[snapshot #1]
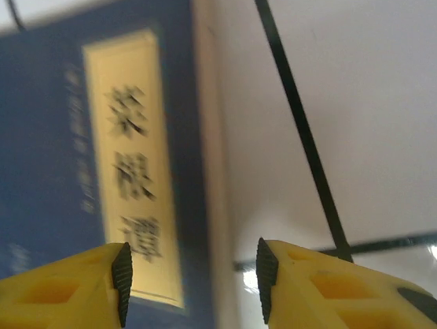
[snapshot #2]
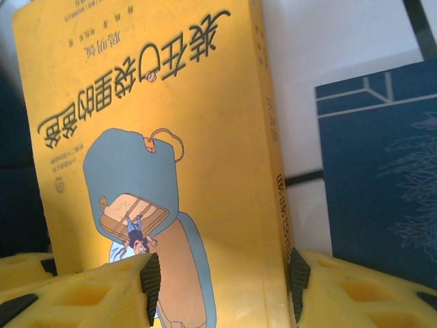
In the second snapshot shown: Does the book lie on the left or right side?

Left

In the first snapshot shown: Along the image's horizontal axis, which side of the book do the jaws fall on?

Right

